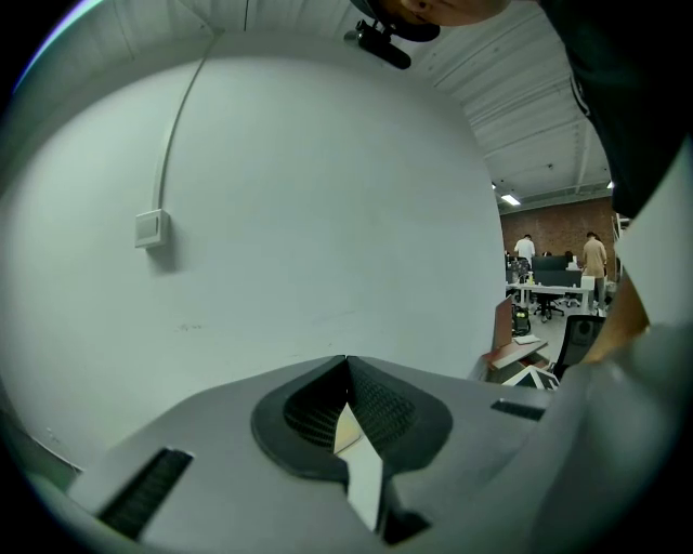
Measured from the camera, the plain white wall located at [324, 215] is 44 centimeters away.
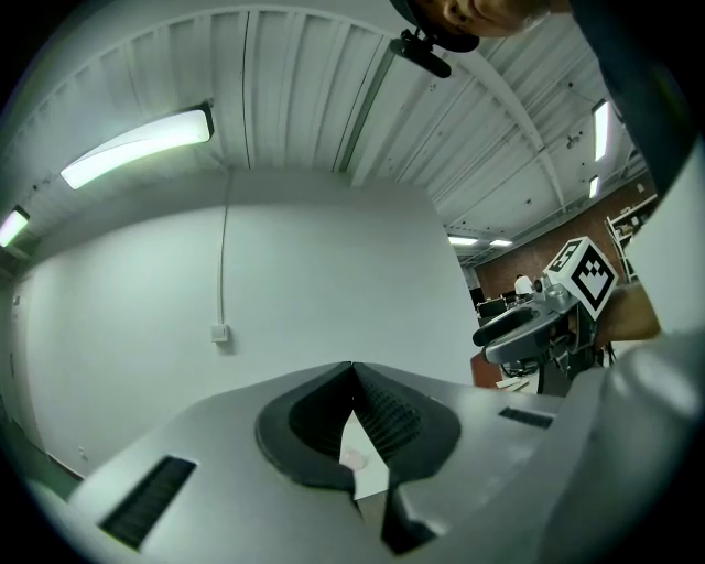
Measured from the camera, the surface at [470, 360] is 120 centimeters away.
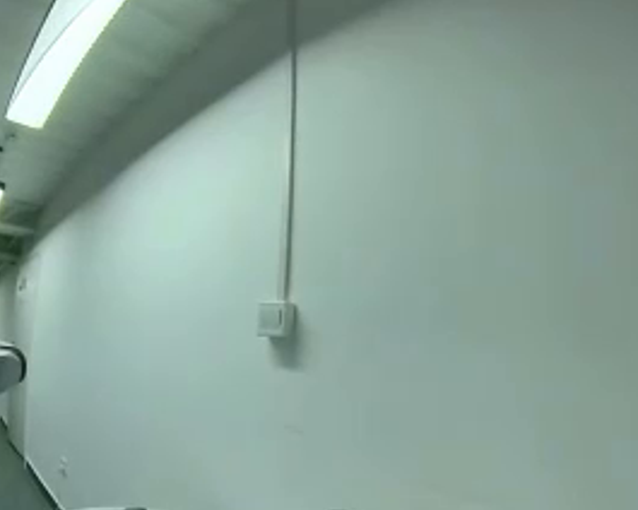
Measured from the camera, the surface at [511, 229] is 64 centimeters away.
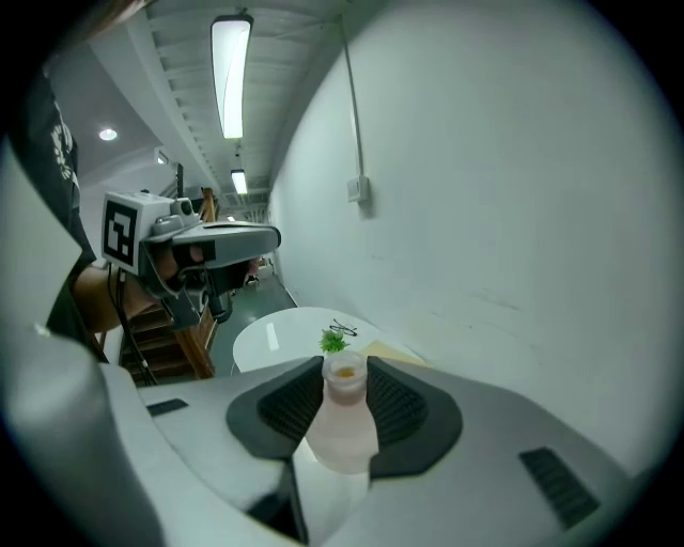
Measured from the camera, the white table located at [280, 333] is 69 centimeters away.
